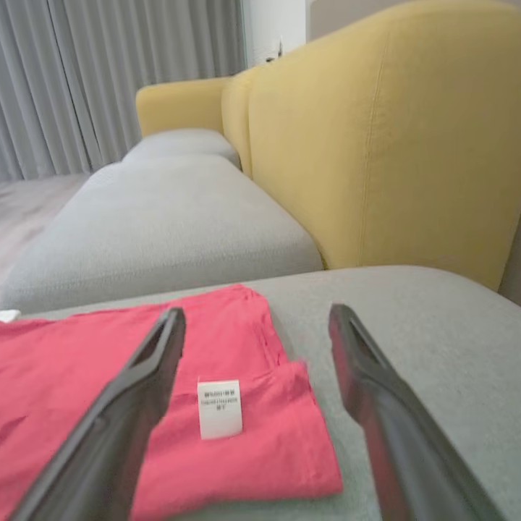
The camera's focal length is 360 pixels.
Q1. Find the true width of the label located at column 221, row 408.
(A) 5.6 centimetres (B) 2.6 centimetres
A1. (B) 2.6 centimetres

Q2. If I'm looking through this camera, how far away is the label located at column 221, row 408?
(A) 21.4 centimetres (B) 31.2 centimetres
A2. (A) 21.4 centimetres

